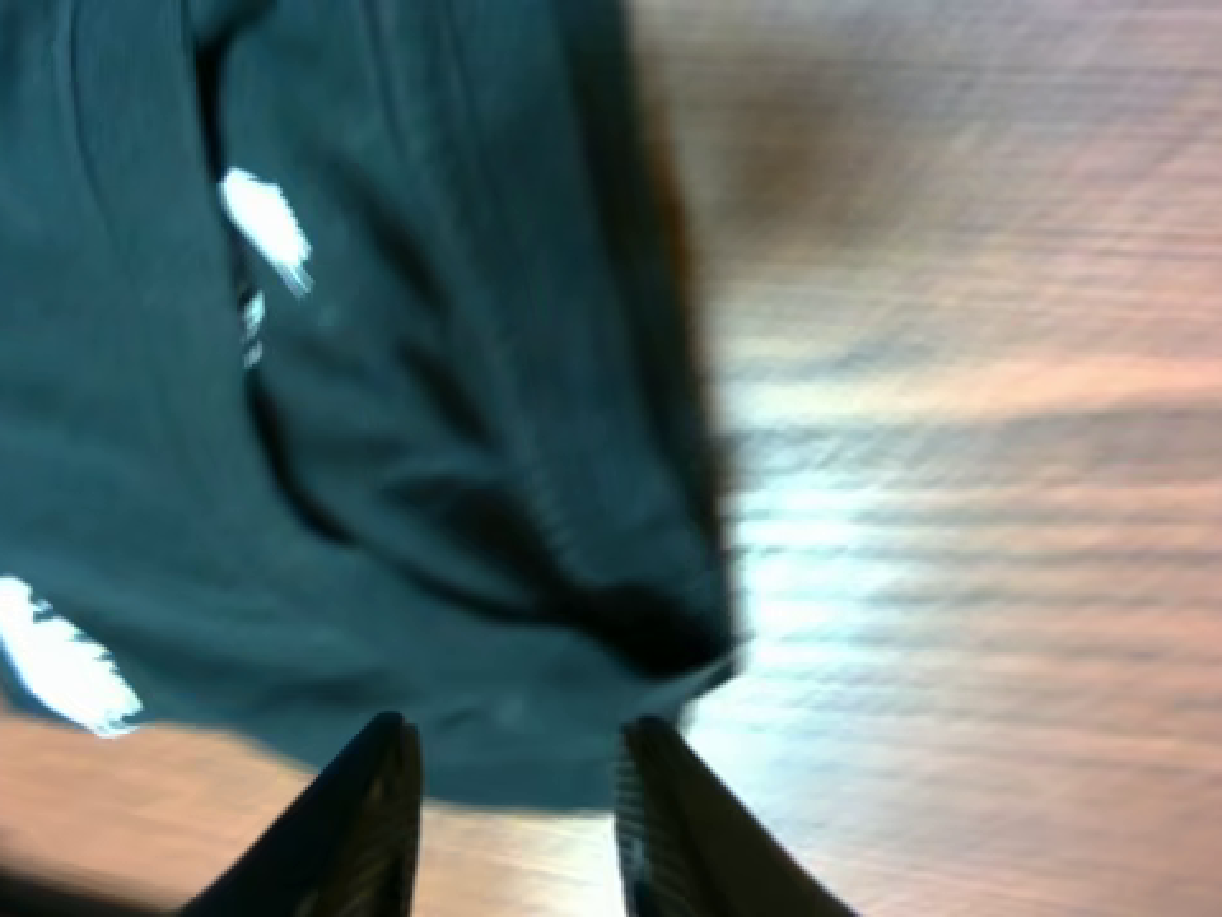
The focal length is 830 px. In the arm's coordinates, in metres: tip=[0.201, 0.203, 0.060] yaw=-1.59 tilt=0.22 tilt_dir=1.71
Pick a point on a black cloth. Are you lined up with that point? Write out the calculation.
Black cloth: at (383, 523)
Where the gripper would land: (594, 493)
Gap right in the image ≈ -0.040 m
Gap up in the image ≈ -0.010 m
Image right, in the arm's axes = (cos(yaw), sin(yaw)) = (cos(-1.59), sin(-1.59)) = (-0.019, -1.000)
Image up, in the arm's axes = (-sin(yaw), cos(yaw)) = (1.000, -0.019)
Move = gap right × image right + gap up × image up = -0.040 × (-0.019, -1.000) + (-0.010) × (1.000, -0.019) = (-0.009, 0.040) m
Goal = tip + move = (0.201, 0.203) + (-0.009, 0.040) = (0.192, 0.243) m
Length of the move = √((-0.009)² + 0.040²) = 0.041 m
Lined up (within 0.02 m)? 0.041 ≥ 0.02, so no
